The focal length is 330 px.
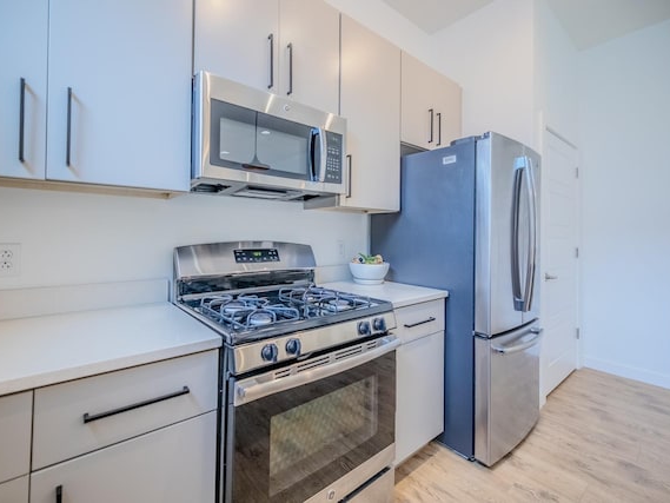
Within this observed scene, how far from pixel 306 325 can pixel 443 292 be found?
994 mm

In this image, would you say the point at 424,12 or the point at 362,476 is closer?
the point at 362,476

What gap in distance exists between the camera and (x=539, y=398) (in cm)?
237

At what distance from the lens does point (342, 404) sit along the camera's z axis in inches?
50.8

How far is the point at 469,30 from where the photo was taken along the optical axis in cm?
263

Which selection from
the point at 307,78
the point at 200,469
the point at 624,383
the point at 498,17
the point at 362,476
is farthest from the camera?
the point at 624,383

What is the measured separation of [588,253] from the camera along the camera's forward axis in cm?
323

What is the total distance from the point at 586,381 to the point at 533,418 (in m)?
1.23

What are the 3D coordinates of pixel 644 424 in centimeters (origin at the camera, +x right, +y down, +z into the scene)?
(201, 113, 225)

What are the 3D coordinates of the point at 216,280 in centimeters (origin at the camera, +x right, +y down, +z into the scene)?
(-56, 14, 154)

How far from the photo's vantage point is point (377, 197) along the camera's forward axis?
198 cm

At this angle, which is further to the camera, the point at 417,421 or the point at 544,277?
the point at 544,277

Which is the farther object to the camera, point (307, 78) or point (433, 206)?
point (433, 206)

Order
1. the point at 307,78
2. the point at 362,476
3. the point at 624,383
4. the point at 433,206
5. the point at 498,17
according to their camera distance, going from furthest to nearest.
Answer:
the point at 624,383, the point at 498,17, the point at 433,206, the point at 307,78, the point at 362,476

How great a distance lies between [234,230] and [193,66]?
2.47 ft

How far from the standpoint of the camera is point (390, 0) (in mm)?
2435

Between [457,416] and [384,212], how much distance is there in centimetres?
126

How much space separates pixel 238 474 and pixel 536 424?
2068mm

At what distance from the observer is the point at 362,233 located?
2.37 m

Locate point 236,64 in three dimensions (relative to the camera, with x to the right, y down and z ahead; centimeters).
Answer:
(-41, -77, 136)

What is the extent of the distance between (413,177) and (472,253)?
23.6 inches

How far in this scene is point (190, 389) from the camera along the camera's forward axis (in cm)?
96

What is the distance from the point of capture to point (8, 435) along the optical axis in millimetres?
700
